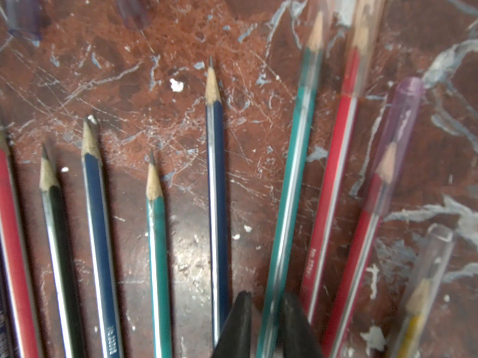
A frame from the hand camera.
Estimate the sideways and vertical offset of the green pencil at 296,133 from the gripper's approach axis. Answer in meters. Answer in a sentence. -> The gripper should go 0.011 m to the right and 0.056 m up.
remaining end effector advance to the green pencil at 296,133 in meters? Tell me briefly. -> 0.025 m or so.
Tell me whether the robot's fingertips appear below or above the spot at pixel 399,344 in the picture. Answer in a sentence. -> The robot's fingertips appear above the spot at pixel 399,344 in the picture.
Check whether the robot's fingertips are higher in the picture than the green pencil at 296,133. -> No.
